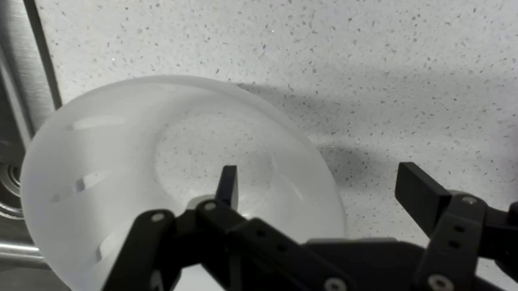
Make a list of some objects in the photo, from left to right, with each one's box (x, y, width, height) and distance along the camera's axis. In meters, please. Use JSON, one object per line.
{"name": "metal sink", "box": [0, 0, 69, 291], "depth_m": 0.243}
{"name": "translucent plastic bowl", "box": [21, 76, 324, 215], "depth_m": 0.245}

